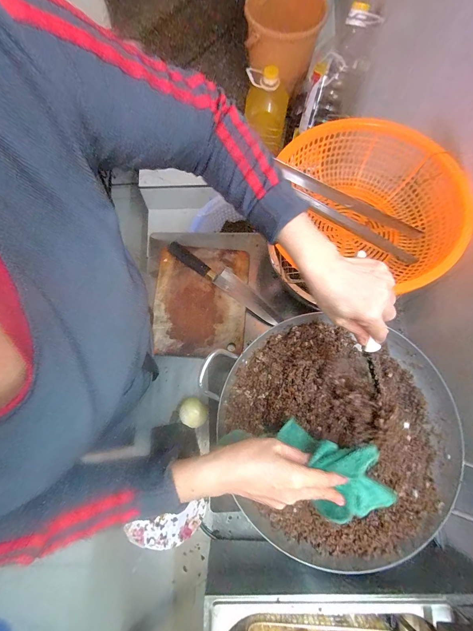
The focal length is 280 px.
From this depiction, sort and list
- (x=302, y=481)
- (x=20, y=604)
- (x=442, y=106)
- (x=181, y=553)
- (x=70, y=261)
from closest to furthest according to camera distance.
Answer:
(x=70, y=261) < (x=302, y=481) < (x=181, y=553) < (x=442, y=106) < (x=20, y=604)

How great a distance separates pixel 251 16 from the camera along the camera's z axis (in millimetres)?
887

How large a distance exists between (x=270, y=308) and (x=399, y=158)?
37.0 cm

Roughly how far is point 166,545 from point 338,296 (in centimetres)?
51.4

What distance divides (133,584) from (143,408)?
41.21 inches

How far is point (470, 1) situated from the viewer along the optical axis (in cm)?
63.6

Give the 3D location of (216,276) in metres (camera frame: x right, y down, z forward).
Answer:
(-0.045, -0.087, 0.644)

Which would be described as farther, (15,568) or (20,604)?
(15,568)

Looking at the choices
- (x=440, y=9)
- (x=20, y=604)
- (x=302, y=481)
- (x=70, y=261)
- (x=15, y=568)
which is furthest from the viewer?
(x=15, y=568)

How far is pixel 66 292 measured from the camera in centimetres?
21.0

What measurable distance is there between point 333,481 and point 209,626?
277mm

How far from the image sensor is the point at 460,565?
0.41 metres

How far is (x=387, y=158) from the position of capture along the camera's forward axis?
0.54 meters

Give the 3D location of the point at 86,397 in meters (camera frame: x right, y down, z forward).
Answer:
(-0.129, 0.071, 0.232)

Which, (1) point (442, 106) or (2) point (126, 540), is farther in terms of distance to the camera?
(2) point (126, 540)

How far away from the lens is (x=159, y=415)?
0.58 m

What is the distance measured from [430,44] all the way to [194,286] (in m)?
0.88

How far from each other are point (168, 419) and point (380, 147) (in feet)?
2.22

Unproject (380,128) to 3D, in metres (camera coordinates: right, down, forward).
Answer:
(0.257, -0.329, 0.514)

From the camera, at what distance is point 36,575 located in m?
1.05

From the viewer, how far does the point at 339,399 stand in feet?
1.26

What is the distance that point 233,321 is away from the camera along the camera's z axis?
0.62 metres

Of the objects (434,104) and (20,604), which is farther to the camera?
(20,604)
